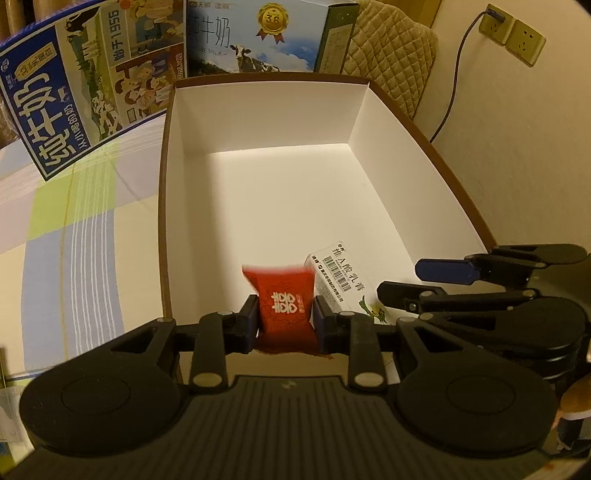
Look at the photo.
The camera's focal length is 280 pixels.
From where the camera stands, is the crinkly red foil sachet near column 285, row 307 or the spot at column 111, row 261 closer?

crinkly red foil sachet near column 285, row 307

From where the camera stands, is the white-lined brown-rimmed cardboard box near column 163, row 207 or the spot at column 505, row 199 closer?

white-lined brown-rimmed cardboard box near column 163, row 207

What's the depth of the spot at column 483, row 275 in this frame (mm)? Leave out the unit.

160

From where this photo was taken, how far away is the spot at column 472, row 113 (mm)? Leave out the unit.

541

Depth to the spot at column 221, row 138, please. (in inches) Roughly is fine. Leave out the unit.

13

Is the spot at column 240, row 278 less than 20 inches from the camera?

yes

